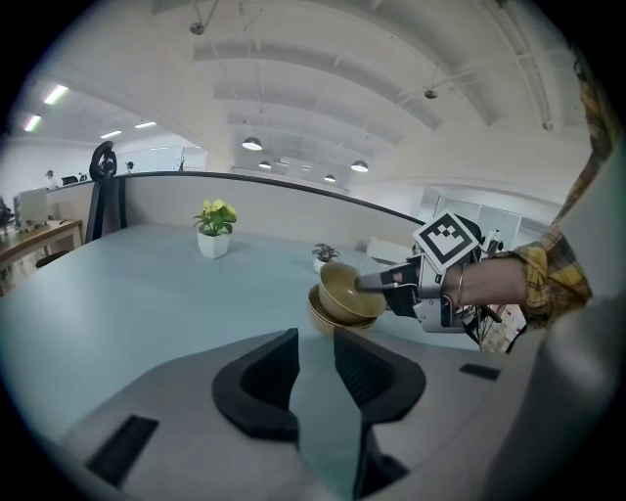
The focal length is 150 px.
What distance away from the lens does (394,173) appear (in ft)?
12.32

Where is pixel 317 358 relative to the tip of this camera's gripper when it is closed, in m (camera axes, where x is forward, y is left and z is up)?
(0.070, 0.005, -0.095)

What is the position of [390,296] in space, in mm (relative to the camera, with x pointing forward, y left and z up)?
(216, -121, -69)

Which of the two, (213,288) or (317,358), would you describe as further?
(213,288)

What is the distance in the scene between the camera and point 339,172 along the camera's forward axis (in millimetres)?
5513

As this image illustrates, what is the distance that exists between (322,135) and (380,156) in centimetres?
203.8

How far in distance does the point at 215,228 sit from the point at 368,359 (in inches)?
16.10

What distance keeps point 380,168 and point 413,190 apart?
1.46 metres

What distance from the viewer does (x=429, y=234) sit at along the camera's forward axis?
0.16 meters

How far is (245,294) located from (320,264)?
20.8cm

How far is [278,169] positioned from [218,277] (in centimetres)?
633.8

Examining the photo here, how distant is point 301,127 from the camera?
3.72 meters

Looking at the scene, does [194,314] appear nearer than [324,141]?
Yes

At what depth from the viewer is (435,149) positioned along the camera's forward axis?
2.52 metres

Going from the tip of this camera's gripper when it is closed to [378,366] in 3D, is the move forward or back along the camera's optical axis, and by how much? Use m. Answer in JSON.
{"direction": "back", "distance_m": 0.054}

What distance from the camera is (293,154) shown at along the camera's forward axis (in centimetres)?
500.5

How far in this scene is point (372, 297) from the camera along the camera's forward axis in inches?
9.38

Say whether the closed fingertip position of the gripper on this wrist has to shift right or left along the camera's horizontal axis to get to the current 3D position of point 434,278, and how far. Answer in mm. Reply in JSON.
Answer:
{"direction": "right", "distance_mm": 138}

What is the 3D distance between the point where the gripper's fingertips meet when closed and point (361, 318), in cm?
10.3

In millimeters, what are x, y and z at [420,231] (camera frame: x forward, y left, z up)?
(173, -142, 29)

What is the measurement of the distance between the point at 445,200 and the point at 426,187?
1.18 metres

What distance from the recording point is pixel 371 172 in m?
4.73

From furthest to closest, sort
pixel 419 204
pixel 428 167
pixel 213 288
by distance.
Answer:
pixel 419 204
pixel 428 167
pixel 213 288

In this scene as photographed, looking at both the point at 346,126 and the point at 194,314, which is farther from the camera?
the point at 346,126

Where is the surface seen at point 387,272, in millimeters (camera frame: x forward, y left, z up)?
(206, -108, -29)

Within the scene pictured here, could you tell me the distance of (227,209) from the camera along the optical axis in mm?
345

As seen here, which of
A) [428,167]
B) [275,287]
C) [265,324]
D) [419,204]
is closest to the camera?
[265,324]
